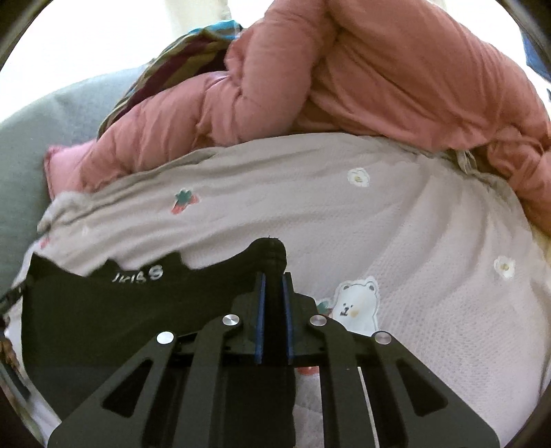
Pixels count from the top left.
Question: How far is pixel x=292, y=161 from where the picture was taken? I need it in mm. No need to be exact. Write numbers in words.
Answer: three hundred forty-one millimetres

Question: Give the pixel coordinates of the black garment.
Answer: x=113, y=317

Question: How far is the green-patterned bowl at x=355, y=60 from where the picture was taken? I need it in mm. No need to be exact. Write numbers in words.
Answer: not found

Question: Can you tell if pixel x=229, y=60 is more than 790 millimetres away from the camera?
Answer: no

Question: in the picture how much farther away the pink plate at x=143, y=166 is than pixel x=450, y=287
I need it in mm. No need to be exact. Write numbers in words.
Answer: no pink plate in this image

